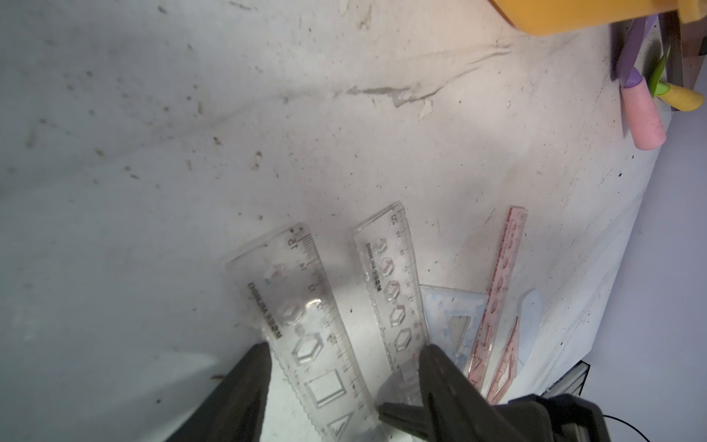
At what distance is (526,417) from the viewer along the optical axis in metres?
0.121

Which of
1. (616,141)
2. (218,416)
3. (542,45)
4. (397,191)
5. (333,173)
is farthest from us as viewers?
(616,141)

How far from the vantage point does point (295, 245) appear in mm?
95

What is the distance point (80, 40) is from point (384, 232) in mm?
110

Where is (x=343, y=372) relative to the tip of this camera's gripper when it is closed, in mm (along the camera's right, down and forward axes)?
(-2, 22, 29)

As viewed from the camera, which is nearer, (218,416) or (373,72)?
(218,416)

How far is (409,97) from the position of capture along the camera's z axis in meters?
0.109

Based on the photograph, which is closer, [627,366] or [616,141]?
[616,141]

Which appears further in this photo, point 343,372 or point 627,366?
point 627,366

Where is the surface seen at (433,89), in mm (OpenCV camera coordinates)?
(40, -56, 116)

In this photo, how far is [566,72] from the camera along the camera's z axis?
189 millimetres

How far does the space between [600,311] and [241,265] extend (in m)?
0.717

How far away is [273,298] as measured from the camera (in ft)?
0.310

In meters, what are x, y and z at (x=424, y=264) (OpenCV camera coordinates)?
(0.044, 0.025, 0.142)

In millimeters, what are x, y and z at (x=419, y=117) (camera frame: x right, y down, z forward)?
(34, -44, 115)

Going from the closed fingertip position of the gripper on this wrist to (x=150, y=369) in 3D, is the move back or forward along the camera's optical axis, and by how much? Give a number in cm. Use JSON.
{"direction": "back", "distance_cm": 1.9}

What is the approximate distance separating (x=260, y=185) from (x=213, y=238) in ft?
0.070

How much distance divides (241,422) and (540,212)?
0.257 meters

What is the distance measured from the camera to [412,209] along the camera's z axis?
0.414 ft

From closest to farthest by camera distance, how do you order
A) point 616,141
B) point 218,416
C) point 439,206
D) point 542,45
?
point 218,416, point 439,206, point 542,45, point 616,141

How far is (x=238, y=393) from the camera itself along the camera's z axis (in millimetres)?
70

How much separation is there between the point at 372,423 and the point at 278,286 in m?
0.112

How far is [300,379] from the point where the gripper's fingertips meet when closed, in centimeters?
3.1

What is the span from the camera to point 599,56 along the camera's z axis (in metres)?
0.220

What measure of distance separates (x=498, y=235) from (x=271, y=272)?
170mm

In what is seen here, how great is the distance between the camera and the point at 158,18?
61mm

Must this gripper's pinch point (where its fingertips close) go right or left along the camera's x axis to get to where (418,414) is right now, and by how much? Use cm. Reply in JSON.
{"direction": "right", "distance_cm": 3.8}
